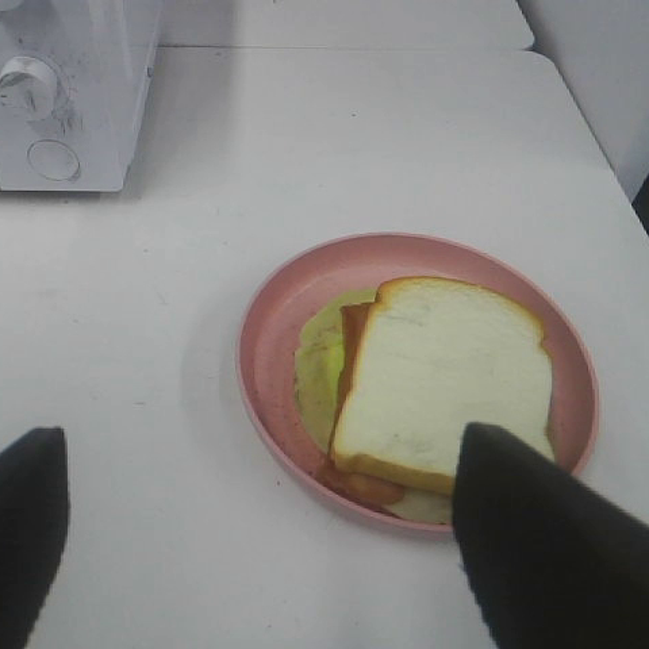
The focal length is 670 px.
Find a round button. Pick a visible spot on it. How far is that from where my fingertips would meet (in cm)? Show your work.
Where the fingertips would meet: pixel (263, 474), depth: about 12.0 cm
Round button: pixel (53, 158), depth: about 49.0 cm
Ahead = object depth - fingertip depth = 49.0 - 12.0 = 37.0 cm
Right of the fingertips: about -15.1 cm
Down from the fingertips: about -13.2 cm
Distance = sqrt(ahead^2 + right^2 + down^2) = sqrt(37.0^2 + (-15.1)^2 + (-13.2)^2) = 42.1 cm
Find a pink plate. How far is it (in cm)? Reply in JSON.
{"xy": [353, 262], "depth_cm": 46.5}
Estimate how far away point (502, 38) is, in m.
0.704
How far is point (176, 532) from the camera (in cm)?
36.0
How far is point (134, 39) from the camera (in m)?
0.539
